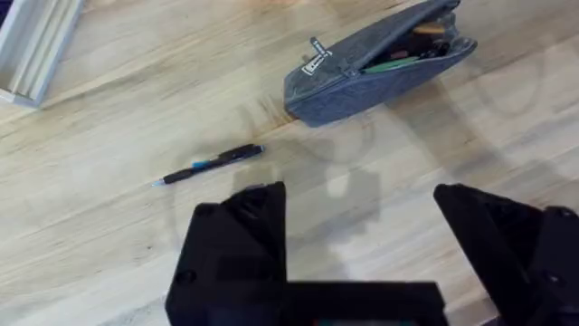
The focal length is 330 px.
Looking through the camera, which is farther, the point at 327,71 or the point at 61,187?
the point at 61,187

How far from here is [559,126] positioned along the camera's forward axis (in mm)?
463

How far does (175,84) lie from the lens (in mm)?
423

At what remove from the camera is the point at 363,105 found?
1.294ft

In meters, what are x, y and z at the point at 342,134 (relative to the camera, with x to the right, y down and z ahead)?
(0.074, -0.043, 0.439)

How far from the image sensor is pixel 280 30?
433mm

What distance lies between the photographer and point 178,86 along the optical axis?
0.42 meters

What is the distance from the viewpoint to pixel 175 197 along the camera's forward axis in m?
0.42

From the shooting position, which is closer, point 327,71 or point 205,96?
point 327,71

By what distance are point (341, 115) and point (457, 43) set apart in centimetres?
17.1

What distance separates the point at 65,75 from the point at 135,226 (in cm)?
20.8

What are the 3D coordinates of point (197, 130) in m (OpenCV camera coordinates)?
(-0.115, -0.046, 0.425)

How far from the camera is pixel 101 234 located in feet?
1.36

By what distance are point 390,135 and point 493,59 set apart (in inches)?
7.15

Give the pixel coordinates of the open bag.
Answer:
[380,62]

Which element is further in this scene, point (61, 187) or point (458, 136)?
point (458, 136)

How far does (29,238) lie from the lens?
408 mm

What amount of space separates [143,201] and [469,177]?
0.44m
